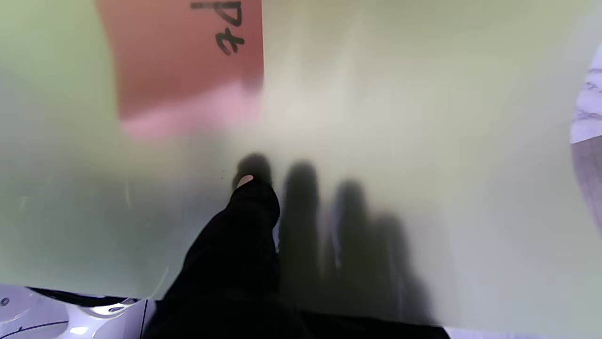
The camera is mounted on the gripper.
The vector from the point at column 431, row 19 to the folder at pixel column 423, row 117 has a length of 4.2 cm.
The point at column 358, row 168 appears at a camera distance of 11.5 cm.
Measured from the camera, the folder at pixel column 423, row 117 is 11.3 cm away.
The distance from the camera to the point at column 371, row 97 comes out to 11.2 cm.
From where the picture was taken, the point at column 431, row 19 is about 11.0 cm away.
